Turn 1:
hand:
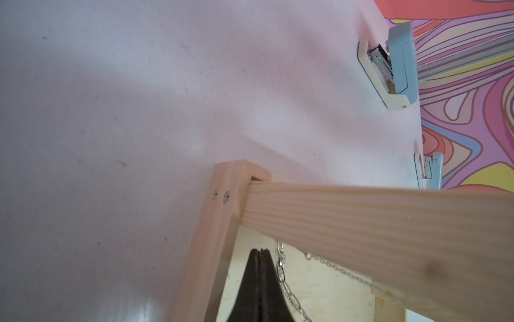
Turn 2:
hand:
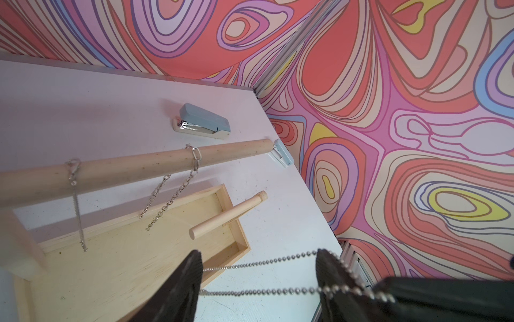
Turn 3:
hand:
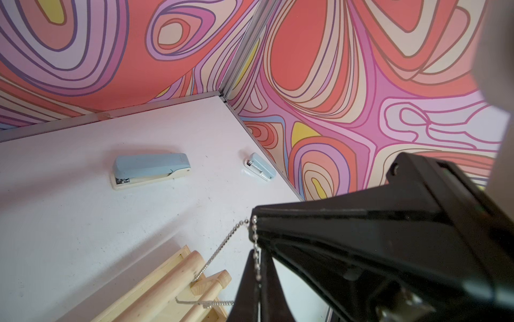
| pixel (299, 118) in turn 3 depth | 61 centimetres |
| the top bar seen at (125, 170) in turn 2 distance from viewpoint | 12 centimetres |
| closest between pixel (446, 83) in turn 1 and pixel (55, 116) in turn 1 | pixel (55, 116) in turn 1 |
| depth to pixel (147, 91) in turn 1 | 10 centimetres |
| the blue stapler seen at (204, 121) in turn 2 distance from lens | 46 centimetres |
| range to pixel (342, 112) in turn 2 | 65 centimetres |
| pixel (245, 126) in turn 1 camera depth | 14 centimetres |
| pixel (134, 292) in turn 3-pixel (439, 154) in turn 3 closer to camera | pixel (134, 292) in turn 3 |
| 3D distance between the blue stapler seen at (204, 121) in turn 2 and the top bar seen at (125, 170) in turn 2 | 35 centimetres |
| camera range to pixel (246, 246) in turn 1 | 13 centimetres |
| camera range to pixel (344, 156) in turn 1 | 24 centimetres |
